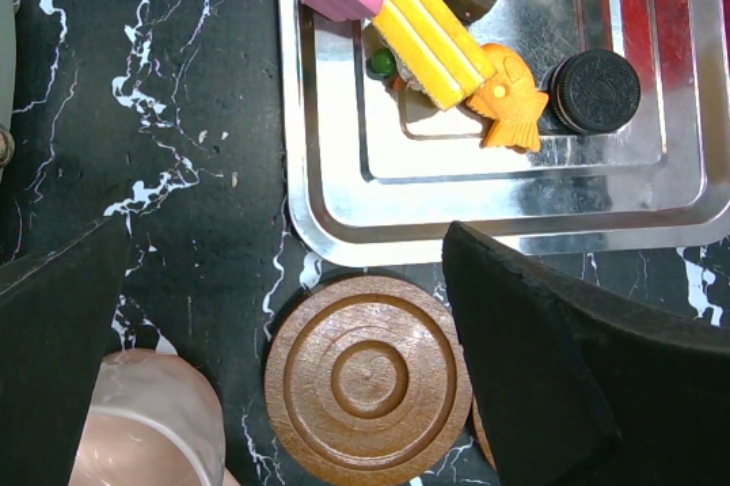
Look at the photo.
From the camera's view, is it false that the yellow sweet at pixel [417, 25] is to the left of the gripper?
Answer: yes
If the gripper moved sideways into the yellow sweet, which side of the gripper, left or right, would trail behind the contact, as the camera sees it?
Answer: left
